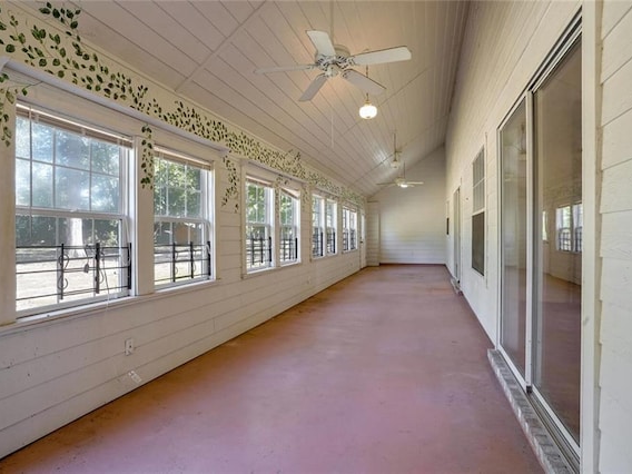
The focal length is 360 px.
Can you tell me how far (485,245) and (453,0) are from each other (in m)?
2.98

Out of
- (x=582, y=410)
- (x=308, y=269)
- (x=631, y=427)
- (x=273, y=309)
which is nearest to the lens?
(x=631, y=427)

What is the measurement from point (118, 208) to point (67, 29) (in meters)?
1.23

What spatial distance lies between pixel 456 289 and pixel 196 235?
554 cm

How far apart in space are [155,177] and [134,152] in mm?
300

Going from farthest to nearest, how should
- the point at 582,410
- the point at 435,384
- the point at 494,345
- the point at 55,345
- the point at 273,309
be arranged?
the point at 273,309
the point at 494,345
the point at 435,384
the point at 55,345
the point at 582,410

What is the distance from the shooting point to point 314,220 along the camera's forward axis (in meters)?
7.58

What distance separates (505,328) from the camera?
128 inches

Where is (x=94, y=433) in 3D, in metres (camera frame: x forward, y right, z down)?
(2.18, -1.38, 1.22)

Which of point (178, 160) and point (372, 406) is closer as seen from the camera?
point (372, 406)

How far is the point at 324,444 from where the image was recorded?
6.88 ft

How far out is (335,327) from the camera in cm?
475

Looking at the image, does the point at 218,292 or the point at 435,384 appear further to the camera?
the point at 218,292

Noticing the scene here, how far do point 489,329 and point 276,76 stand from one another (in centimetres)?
356

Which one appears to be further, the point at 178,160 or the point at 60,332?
the point at 178,160

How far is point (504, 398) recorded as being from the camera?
8.86 feet

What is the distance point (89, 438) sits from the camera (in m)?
2.12

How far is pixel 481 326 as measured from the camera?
4663 mm

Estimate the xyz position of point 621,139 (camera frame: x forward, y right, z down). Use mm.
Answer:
(1234, 1004, -321)

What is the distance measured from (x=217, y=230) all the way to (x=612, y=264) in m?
3.31

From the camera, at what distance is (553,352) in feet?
6.92

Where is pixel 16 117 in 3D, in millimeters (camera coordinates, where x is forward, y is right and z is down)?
(2013, -1737, -692)

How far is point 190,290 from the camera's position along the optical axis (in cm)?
344
